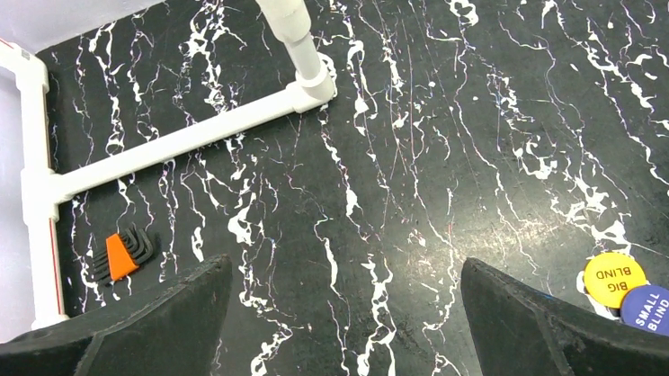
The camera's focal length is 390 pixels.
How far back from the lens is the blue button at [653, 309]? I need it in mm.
326

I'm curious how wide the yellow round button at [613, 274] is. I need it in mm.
49

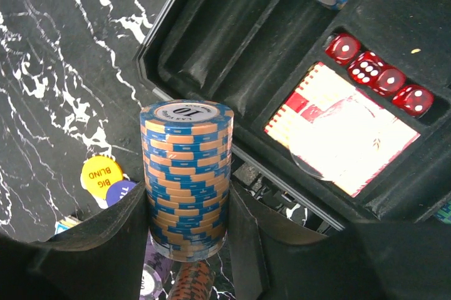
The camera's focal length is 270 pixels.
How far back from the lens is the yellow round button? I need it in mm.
293

